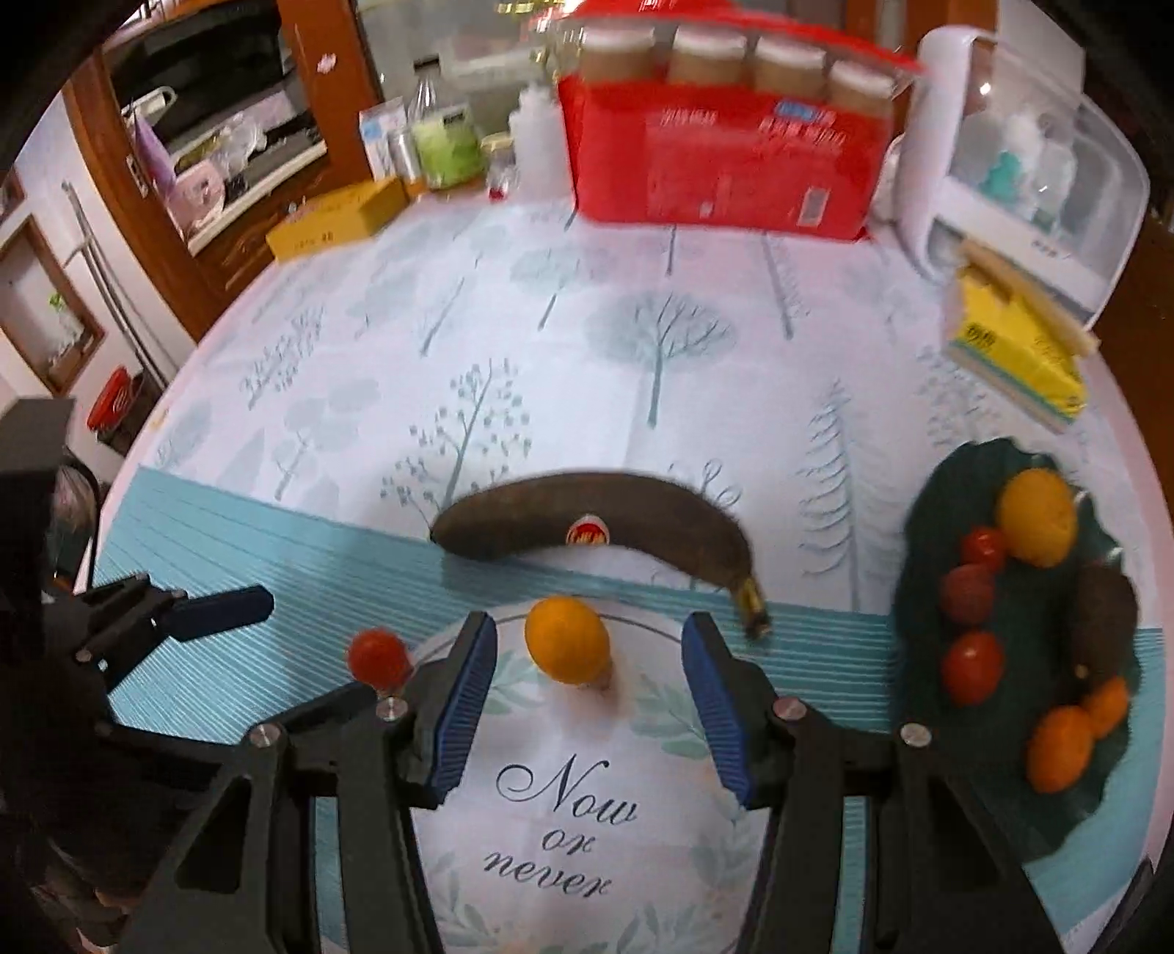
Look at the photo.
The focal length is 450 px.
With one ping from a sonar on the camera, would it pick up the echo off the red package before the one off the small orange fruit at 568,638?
No

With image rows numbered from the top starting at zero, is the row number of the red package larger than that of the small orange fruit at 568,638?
No

